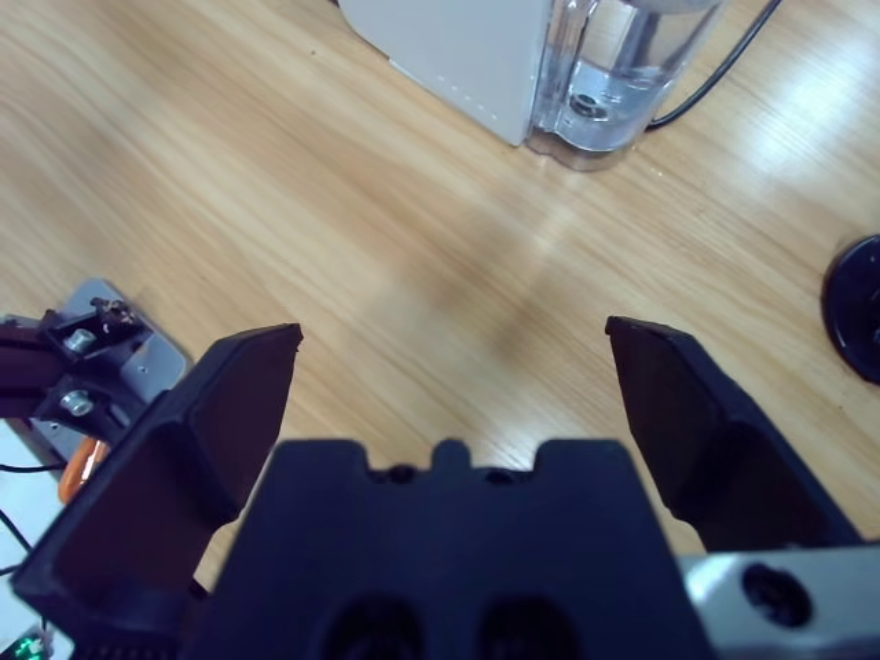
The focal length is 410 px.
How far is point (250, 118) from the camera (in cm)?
32.0
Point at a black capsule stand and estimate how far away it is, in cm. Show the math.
Pixel: (861, 304)
Edges: (850, 245), (850, 366)
Span in pixels = 366 - 245 = 121 px
Physical span ≈ 8.3 cm
Distance from the camera = focal length · physical span / span in pixels = 410 · 8.3 / 121 = 28.1 cm
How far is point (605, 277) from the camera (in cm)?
28.8
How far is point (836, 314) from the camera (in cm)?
26.8
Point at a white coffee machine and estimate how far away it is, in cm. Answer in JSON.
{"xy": [466, 50], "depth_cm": 25.0}
